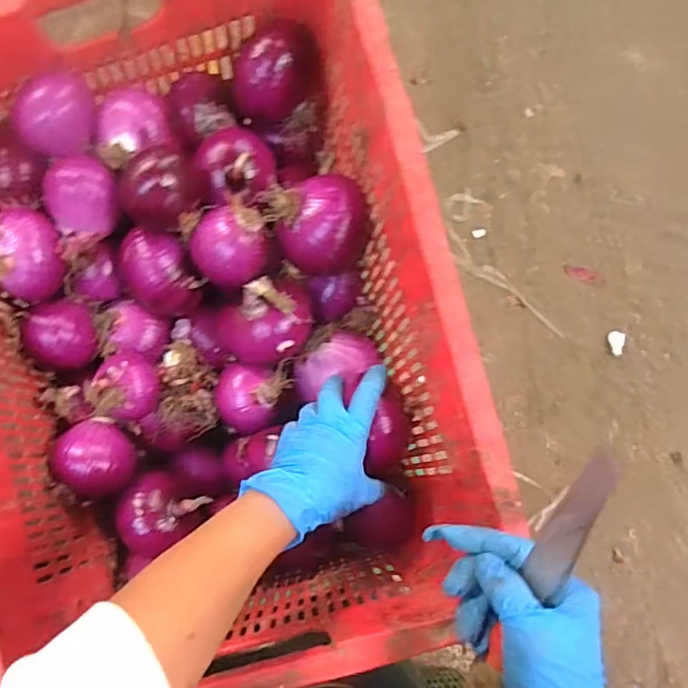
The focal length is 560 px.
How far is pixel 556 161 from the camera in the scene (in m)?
1.443

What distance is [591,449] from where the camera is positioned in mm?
1287

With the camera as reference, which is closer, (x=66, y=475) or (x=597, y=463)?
(x=597, y=463)

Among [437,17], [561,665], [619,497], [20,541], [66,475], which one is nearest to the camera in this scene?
[561,665]

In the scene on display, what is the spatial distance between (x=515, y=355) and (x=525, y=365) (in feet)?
0.104

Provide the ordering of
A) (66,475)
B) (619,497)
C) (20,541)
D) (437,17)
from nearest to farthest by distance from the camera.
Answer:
(20,541) → (66,475) → (619,497) → (437,17)

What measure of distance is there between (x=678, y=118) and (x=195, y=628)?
1595 millimetres

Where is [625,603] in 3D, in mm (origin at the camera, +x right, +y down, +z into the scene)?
(602, 573, 1248)

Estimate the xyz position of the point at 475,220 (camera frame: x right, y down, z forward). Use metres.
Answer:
(0.277, -0.258, 1.390)

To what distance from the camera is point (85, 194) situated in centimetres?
51.9

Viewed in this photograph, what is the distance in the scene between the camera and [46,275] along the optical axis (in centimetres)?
53.0

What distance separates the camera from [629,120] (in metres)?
1.498

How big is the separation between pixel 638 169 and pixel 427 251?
1.203m

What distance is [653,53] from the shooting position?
60.17 inches

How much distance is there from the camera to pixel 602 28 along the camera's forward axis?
5.013ft

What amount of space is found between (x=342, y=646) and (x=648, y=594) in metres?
1.130

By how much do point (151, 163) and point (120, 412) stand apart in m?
0.227

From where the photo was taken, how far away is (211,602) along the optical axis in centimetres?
30.9

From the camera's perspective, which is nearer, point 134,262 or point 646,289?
point 134,262

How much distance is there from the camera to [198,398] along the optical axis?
570mm

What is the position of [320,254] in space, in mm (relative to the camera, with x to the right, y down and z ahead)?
(-26, -77, 540)

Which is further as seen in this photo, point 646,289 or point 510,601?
point 646,289

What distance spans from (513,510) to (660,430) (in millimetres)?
1077
